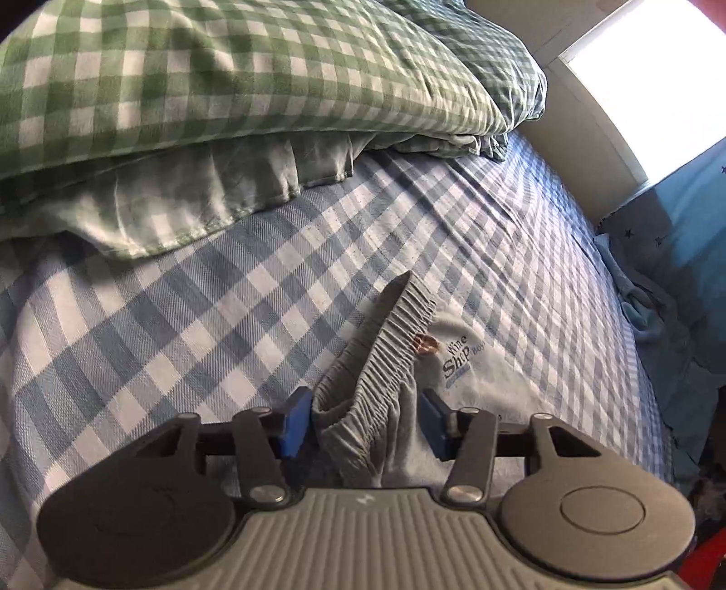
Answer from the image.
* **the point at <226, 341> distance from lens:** 0.16 m.
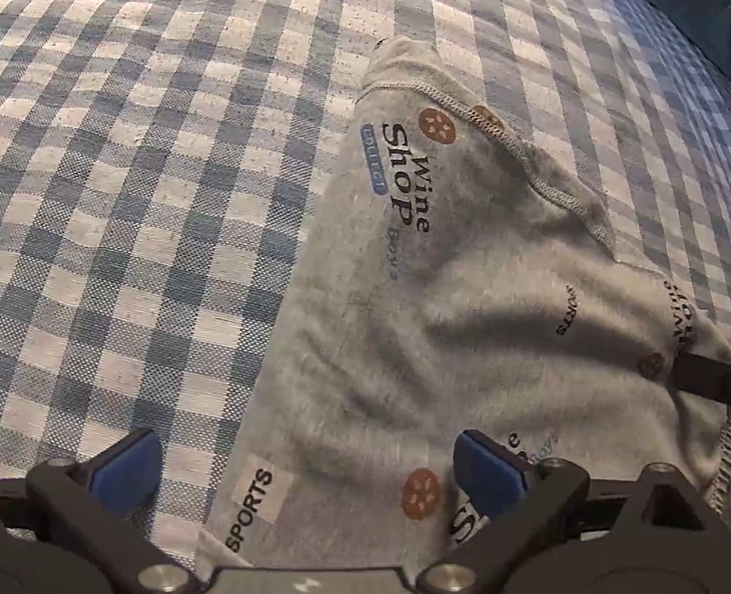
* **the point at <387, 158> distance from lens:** 0.18 m.
